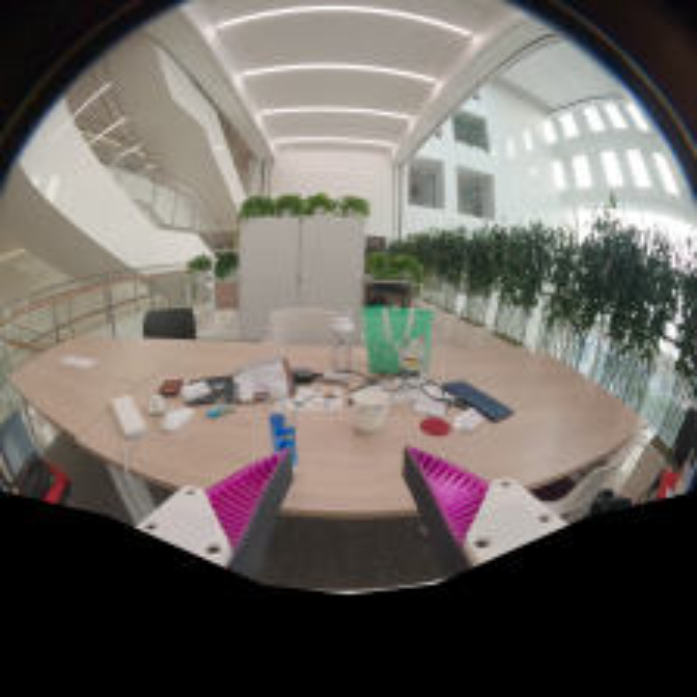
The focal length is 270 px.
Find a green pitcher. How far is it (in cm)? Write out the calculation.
Position in the image: (396, 328)
Edges: (365, 340), (427, 340)
Size in the image = 427 - 365 = 62 px
Actual size: about 24.4 cm
Depth = focal length * actual size / size in the image = 270 * 24.4 / 62 = 106.3 cm
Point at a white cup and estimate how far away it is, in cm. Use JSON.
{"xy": [371, 406], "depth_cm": 65.1}
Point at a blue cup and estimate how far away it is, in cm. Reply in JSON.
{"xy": [284, 437], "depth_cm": 51.0}
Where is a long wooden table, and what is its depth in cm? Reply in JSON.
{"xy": [343, 462], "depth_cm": 57.8}
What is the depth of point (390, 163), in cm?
732.6
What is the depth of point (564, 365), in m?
1.244
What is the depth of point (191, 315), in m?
1.721
